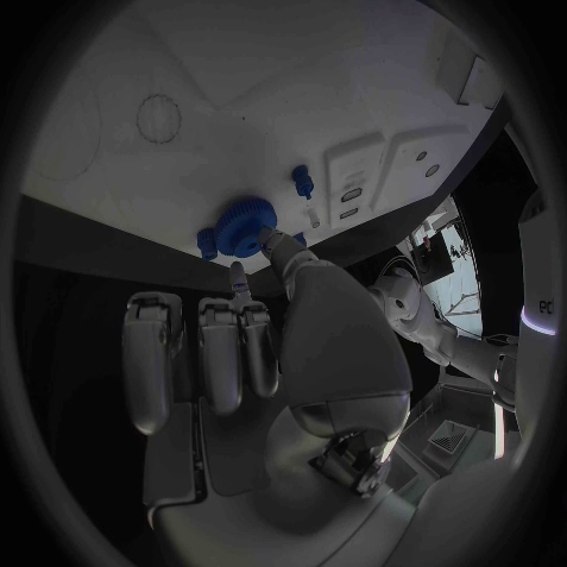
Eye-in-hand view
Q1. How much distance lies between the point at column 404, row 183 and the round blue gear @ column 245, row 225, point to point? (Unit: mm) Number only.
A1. 200

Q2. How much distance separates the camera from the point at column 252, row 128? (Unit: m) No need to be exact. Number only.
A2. 0.07

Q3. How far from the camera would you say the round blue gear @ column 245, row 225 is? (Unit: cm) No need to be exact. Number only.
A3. 13

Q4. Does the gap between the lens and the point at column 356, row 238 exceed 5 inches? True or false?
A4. true

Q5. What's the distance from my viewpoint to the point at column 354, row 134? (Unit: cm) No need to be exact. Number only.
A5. 9

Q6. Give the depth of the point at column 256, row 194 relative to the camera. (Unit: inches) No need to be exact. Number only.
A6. 5

